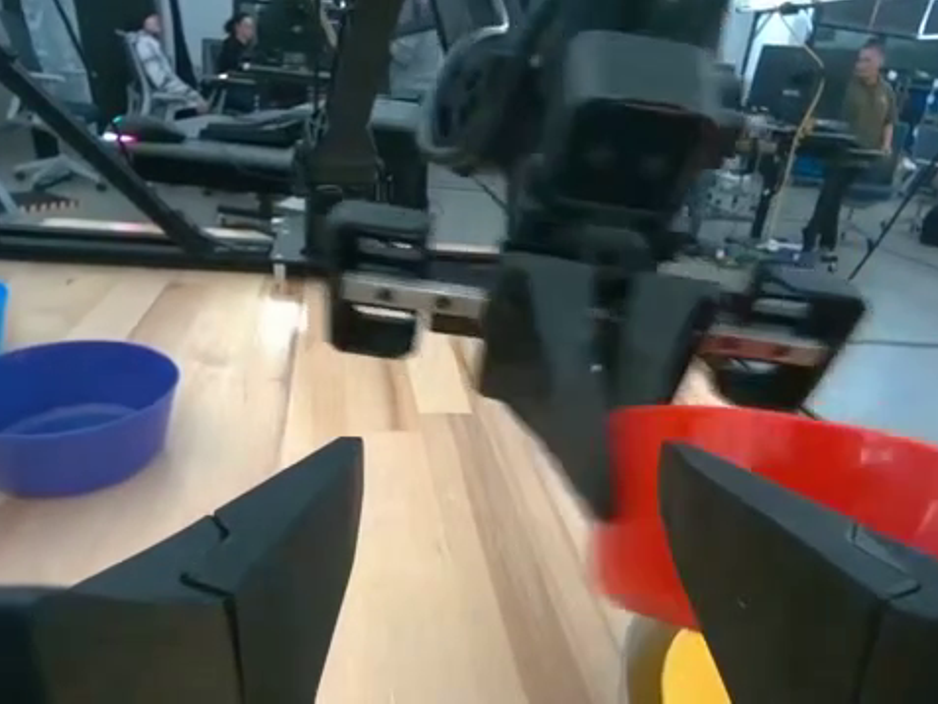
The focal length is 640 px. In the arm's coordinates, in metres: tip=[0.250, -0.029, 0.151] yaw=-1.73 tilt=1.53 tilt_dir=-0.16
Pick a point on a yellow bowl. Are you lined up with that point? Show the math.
Yellow bowl: at (689, 671)
Going straight down, the gripper lands: below the image
Error right in the image ≈ 0.096 m
Error up in the image ≈ 0.089 m
Image right, in the arm's axes = (cos(yaw), sin(yaw)) = (cos(-1.73), sin(-1.73)) = (-0.159, -0.987)
Image up, in the arm's axes = (-sin(yaw), cos(yaw)) = (0.987, -0.159)
Move = error right × image right + error up × image up = 0.096 × (-0.159, -0.987) + 0.089 × (0.987, -0.159) = (0.073, -0.109) m
Target = tip + move = (0.250, -0.029) + (0.073, -0.109) = (0.323, -0.138) m
Distance to move = √(0.073² + (-0.109)²) = 0.131 m
Lined up (within 0.02 m)? 0.131 ≥ 0.02, so no
